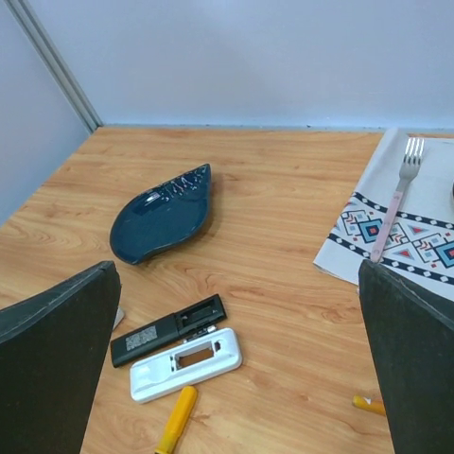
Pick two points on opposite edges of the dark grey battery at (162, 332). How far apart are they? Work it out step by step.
Actual size: about 14.9 cm
Edges: (111, 355), (222, 307)
Apparent size = sqrt((222 - 111)^2 + (355 - 307)^2) = 121 px
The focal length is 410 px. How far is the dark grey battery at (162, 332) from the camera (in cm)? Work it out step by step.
Distance = focal length * actual size / apparent size = 410 * 14.9 / 121 = 50.5 cm
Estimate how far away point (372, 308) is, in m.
0.14
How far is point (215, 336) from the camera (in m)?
0.47
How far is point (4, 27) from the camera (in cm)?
82.0
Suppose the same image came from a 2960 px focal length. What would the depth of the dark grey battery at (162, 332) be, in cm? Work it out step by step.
Distance = focal length * actual size / apparent size = 2960 * 14.9 / 121 = 364.5 cm
